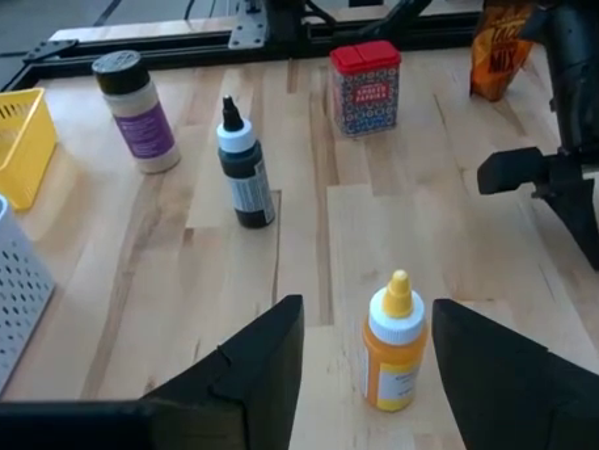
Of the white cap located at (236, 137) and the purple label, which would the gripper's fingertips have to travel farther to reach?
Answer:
the purple label
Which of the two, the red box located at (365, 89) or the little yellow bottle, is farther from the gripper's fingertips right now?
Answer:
the red box
